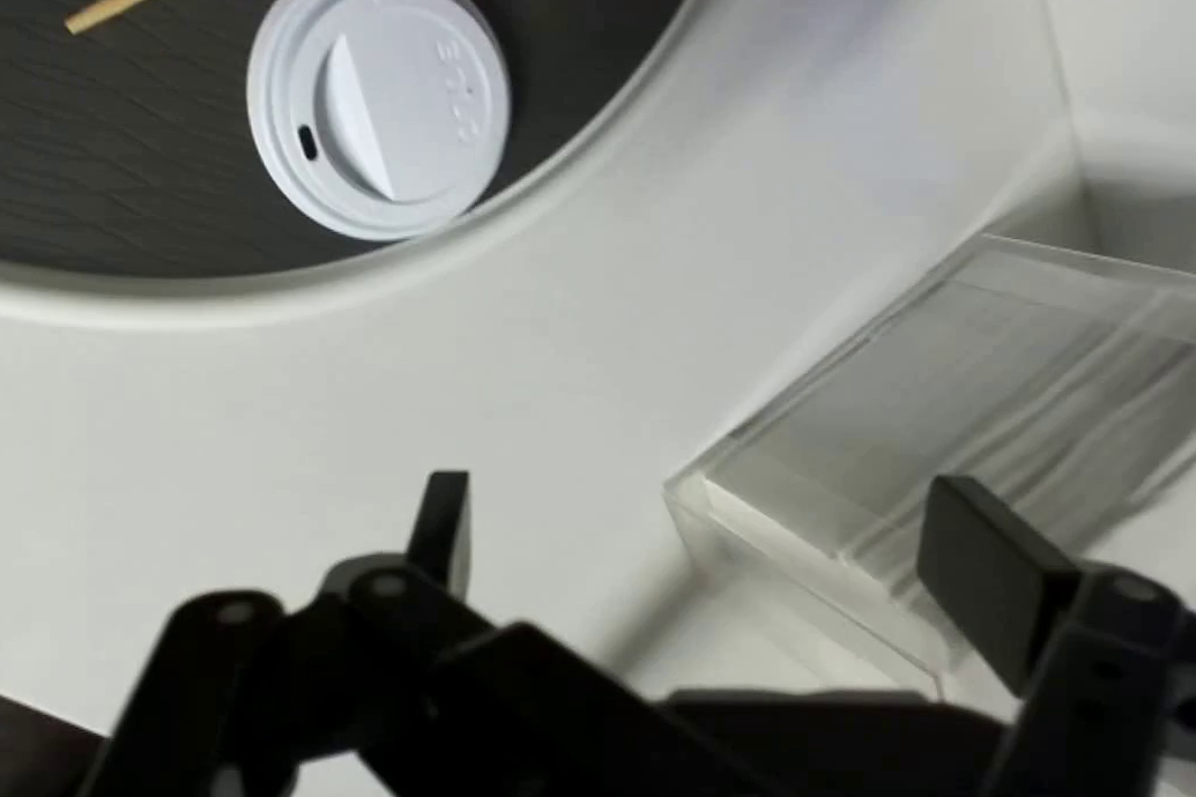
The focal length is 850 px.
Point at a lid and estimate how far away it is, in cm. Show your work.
Location: (378, 84)
Edges: (250, 117), (507, 117)
Size in the image = 507 - 250 = 257 px
Physical size ≈ 8.8 cm
Depth = focal length × physical size / size in the image = 850 × 8.8 / 257 = 29.1 cm
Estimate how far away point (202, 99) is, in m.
0.263
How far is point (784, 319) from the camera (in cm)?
45.3
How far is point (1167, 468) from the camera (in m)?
0.358
